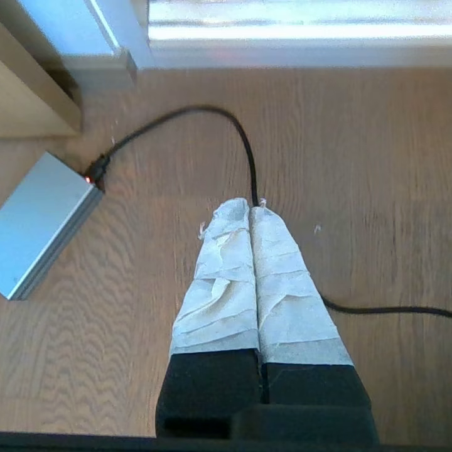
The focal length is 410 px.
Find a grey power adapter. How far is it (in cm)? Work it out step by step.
Location: (12, 255)
Opposite edges: (3, 204), (61, 250)
Size in the image = sqrt((61 - 3)**2 + (250 - 204)**2) = 74 px
Physical size ~ 11.4 cm
Depth = focal length * physical size / size in the image = 410 * 11.4 / 74 = 63.2 cm
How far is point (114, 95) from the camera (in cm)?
71.0
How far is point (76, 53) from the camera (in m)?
0.637
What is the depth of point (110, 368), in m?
0.647
